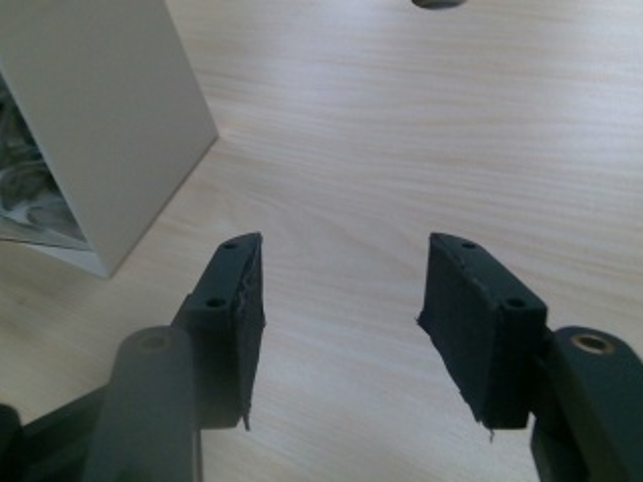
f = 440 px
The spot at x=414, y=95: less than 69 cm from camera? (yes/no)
yes
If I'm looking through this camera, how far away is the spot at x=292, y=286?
22.9 cm
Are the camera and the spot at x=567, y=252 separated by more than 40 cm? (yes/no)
no
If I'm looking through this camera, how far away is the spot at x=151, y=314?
23.0 cm
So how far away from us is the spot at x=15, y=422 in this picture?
5.4 cm
